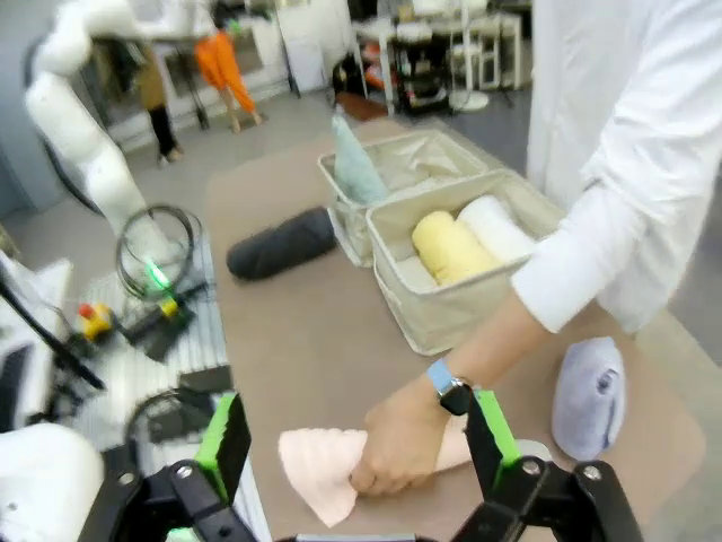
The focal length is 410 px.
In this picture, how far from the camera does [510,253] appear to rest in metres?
0.603

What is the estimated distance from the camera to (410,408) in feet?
1.325

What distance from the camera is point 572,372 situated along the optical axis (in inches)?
18.60

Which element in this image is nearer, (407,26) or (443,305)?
(443,305)

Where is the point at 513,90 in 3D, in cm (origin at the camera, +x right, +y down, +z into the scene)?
(145.8, -180.4, 345.8)

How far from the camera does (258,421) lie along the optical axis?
0.560m

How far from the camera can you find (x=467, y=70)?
301.6 centimetres

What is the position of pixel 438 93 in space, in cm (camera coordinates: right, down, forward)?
(63.8, -154.9, 313.6)

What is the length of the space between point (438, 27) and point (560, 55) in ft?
8.601

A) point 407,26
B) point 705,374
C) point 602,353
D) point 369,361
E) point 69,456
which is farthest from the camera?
point 407,26

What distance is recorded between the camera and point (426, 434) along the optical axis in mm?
404

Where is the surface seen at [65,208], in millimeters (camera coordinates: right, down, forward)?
(-2748, -660, 3075)

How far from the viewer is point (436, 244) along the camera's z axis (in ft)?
2.163

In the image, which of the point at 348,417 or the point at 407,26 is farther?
the point at 407,26

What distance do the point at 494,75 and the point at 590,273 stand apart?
3.701 metres

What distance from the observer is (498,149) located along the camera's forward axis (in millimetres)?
2697

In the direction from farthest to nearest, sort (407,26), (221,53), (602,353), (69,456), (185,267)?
(221,53) → (407,26) → (185,267) → (602,353) → (69,456)

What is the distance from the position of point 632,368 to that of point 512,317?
305 millimetres

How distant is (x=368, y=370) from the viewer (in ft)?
1.952

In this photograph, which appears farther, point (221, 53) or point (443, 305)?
point (221, 53)

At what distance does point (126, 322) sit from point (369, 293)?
645 mm

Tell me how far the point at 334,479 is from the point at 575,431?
0.923 feet

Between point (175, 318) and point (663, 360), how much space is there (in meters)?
1.807
